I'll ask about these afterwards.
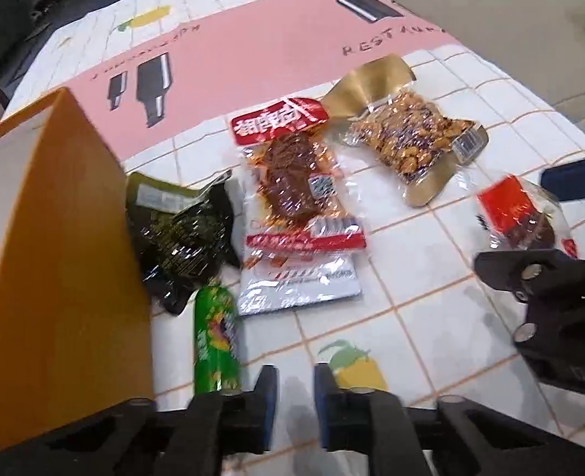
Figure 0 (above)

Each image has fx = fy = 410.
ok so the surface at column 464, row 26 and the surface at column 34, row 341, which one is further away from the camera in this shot The surface at column 464, row 26 is the more distant one.
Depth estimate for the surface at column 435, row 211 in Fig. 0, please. 22.4 cm, roughly.
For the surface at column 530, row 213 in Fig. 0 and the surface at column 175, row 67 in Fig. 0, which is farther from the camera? The surface at column 175, row 67 in Fig. 0 is the more distant one.
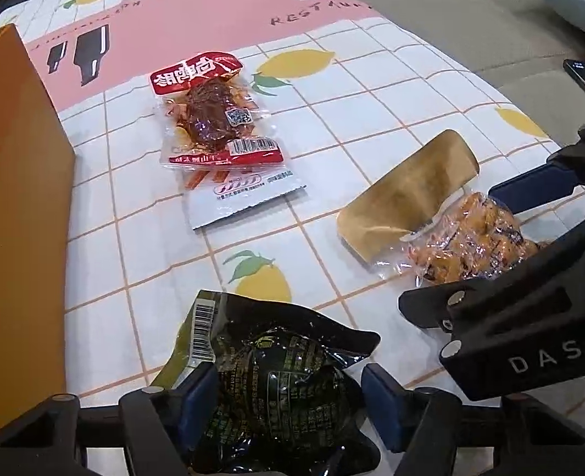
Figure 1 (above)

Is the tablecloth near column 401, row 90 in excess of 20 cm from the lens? Yes
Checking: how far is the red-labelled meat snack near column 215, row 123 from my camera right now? Estimated at 23.5 cm.
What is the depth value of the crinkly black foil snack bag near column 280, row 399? Looks like 12.8 cm.
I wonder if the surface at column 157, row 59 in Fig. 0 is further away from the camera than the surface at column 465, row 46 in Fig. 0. Yes
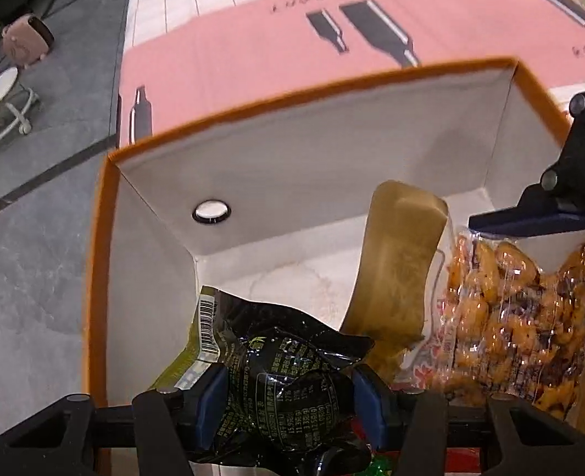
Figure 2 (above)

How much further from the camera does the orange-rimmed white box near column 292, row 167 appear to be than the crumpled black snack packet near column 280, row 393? 8.7 cm farther.
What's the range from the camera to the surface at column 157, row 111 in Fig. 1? Somewhere near 28.3 cm.
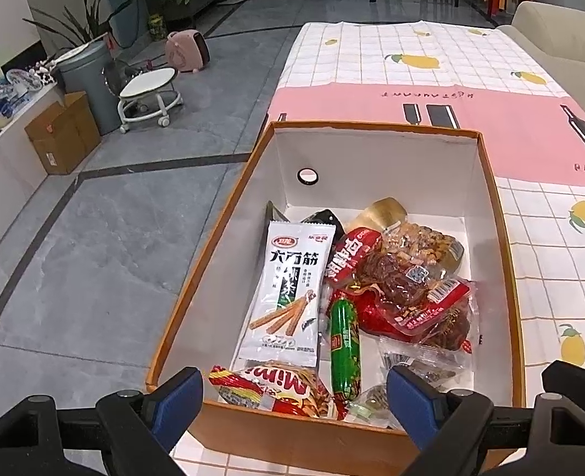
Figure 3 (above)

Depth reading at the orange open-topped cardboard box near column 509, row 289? Approximately 23.0 cm.
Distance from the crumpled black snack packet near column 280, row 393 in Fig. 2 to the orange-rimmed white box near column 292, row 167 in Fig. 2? ~12.4 cm
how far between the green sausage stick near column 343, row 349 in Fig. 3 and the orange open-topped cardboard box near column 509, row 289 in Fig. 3 ~13.2 cm
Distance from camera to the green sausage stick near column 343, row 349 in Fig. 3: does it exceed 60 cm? No
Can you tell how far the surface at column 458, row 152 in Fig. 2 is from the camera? Close to 21.7 cm.
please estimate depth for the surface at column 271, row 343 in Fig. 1 Depth: 14.0 cm.
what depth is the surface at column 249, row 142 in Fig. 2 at It's about 19.6 cm away.
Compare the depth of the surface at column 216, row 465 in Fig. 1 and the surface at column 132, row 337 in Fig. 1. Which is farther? I'd go with the surface at column 132, row 337 in Fig. 1.
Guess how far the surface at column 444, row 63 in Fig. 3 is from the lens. Somewhere near 75.3 cm.
